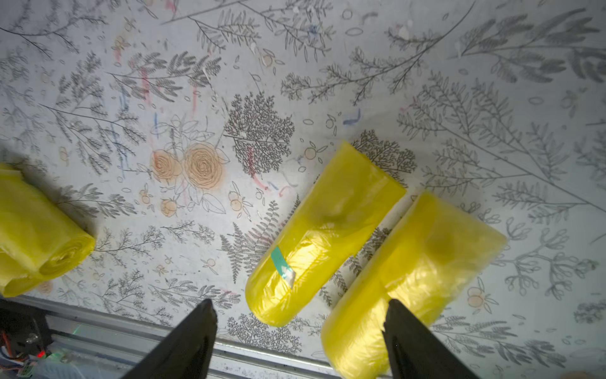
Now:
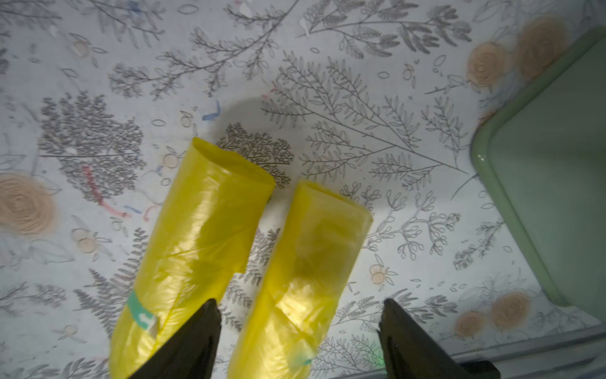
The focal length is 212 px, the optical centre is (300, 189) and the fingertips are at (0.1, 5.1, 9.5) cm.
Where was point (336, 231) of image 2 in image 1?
[465, 245]
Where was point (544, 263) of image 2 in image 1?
out of view
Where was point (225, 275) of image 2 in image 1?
[345, 256]
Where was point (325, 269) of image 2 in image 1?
[443, 276]
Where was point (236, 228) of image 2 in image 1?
[369, 221]
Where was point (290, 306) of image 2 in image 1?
[402, 298]
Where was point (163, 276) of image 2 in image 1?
[308, 243]
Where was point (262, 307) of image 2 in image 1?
[369, 291]
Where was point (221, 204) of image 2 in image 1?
[363, 199]
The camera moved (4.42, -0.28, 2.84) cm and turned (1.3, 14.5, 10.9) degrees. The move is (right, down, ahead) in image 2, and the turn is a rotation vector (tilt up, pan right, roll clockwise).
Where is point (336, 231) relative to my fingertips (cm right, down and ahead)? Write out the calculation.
In image 1: (465, 245)
Lens distortion: small
Without the rotation = (465, 245) rotated by (-1.3, -14.5, -10.9) degrees = (399, 219)
Shift in x = 399 - 336 = 63 px
Pixels from centre = 399 - 300 = 99 px
Depth = (focal length * move right - pixels from centre * move ahead) / shift = (212 * 4.42 - 99 * 2.84) / 63 = (937.04 - 281.16) / 63 = 655.88 / 63 = 10.4 cm
Right of the camera: about 1.8 cm
Down from the camera: about 1.9 cm
Offset = (right, down, depth) - fingertips = (1.8, 1.9, 10.4) - (0.1, 5.1, 9.5) = (1.7, -3.2, 0.9) cm
Between the fingers? no
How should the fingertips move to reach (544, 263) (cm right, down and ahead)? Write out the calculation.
In image 1: out of view, so can't triangulate
Estimated depth: about 17.9 cm
Right of the camera: about 20.7 cm
Down from the camera: about 5.8 cm
Offset = (right, down, depth) - fingertips = (20.7, 5.8, 17.9) - (0.1, 5.1, 9.5) = (20.6, 0.7, 8.4) cm
Between the fingers? no
